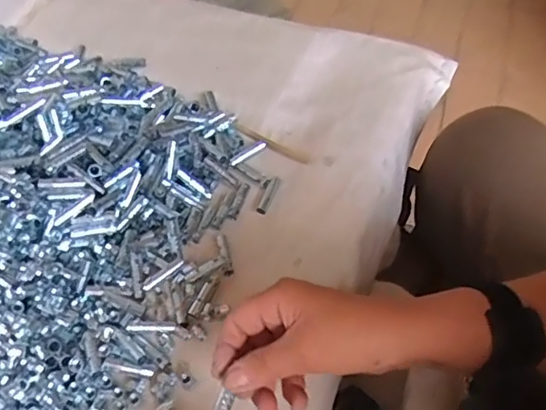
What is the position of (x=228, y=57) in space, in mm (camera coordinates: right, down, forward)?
(-53, -176, 667)

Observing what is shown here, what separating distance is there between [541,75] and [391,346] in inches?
48.61

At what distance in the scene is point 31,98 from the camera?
0.579 m

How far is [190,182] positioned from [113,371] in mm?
192

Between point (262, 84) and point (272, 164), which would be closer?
point (272, 164)

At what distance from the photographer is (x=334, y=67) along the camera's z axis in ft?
2.118

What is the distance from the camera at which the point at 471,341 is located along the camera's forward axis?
1.208 ft

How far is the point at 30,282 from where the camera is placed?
47.4 centimetres

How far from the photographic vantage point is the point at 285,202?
1.811ft

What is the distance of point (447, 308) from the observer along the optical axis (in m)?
0.386

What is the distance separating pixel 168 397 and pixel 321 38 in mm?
434

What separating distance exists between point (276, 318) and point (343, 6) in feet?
5.150

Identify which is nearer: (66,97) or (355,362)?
(355,362)

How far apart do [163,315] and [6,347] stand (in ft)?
0.418

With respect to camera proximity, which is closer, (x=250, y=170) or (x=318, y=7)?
(x=250, y=170)

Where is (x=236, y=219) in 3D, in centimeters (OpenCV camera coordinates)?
(-3.6, 1.4, 54.9)

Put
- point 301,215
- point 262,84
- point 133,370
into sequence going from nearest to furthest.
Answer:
1. point 133,370
2. point 301,215
3. point 262,84

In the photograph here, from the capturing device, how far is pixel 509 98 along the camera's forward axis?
4.546 ft

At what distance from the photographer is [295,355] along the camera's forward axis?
0.370m

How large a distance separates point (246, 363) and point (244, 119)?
308 mm

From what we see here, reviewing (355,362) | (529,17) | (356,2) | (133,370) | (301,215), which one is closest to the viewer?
(355,362)

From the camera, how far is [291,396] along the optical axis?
39.5 cm

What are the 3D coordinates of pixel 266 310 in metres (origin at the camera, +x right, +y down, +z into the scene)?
(-0.004, 0.072, 0.381)
